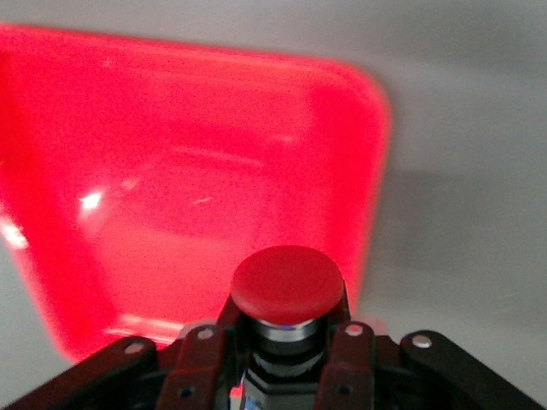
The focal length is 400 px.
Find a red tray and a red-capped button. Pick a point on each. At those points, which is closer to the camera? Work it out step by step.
Red tray: at (150, 163), depth ≈ 28.2 cm
Red-capped button: at (286, 285), depth ≈ 13.1 cm
Compare the depths: 13.1 < 28.2
Answer: red-capped button
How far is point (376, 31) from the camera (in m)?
0.21
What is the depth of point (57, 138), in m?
0.28
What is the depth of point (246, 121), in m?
0.25
